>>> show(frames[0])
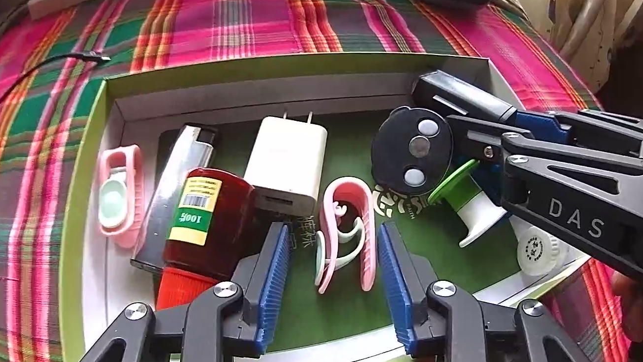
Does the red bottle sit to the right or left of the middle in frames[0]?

left

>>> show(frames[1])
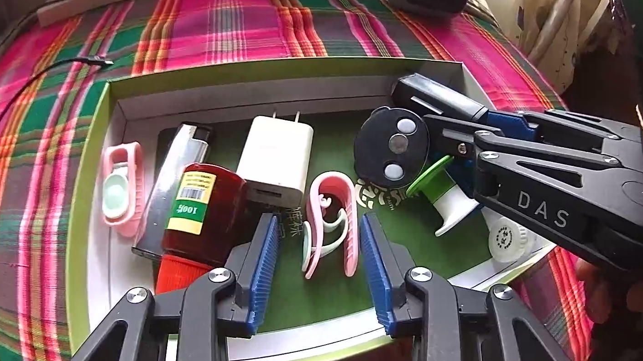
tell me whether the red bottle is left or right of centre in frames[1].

left

